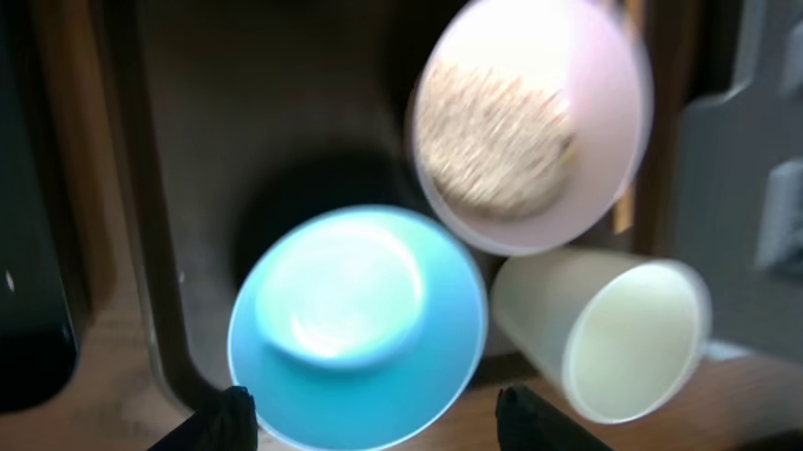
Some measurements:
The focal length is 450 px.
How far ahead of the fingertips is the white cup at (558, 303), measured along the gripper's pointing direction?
0.106 metres more.
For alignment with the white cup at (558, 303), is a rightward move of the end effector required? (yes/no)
Yes.
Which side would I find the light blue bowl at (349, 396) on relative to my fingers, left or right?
left
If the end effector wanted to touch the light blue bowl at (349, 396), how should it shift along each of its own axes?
It's 0.012 metres to the left, 0.106 metres down and 0.113 metres forward.
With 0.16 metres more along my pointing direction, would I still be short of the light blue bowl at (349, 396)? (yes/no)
No.
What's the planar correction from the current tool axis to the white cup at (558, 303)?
The alignment correction needed for the white cup at (558, 303) in the end effector's frame is 0.087 metres to the right and 0.042 metres down.
